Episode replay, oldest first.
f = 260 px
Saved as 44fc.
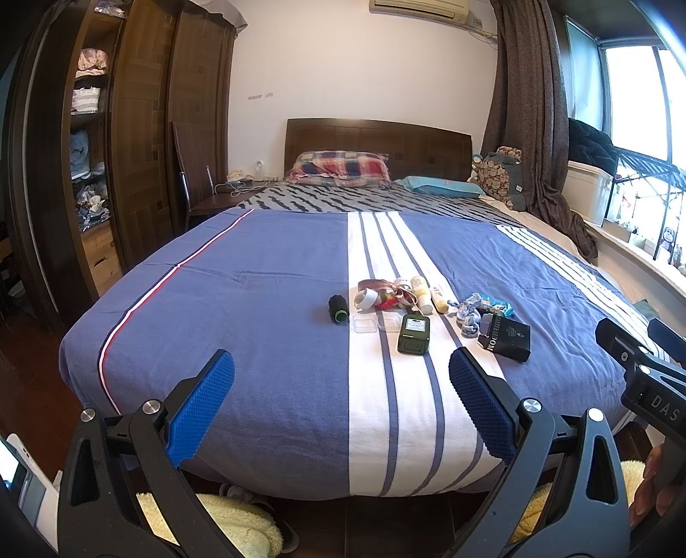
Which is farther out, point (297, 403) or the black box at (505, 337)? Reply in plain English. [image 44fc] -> The black box at (505, 337) is further away.
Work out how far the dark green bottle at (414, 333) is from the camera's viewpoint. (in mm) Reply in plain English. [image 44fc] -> 330 mm, roughly.
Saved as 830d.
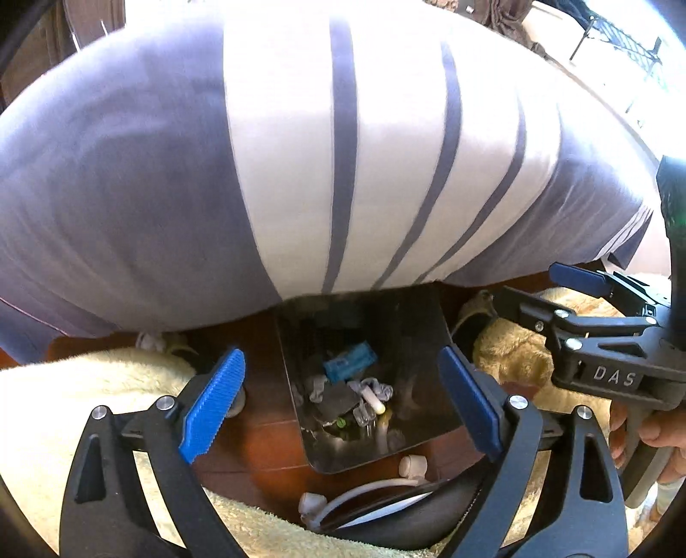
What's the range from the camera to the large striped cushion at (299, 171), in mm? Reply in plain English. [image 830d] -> 109 mm.
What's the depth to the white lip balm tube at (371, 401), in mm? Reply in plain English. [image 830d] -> The camera is 429 mm from the white lip balm tube at (371, 401).
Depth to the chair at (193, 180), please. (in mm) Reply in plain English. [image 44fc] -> 1446 mm from the camera.
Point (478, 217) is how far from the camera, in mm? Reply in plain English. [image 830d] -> The depth is 170 mm.
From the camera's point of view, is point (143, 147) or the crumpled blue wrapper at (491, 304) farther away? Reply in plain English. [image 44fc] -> Point (143, 147) is more distant.
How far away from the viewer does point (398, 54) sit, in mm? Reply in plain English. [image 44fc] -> Around 1528 mm.
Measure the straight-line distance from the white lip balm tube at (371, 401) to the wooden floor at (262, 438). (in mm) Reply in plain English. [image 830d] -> approx 212 mm
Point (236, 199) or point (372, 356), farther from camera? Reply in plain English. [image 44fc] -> Point (236, 199) is deeper.
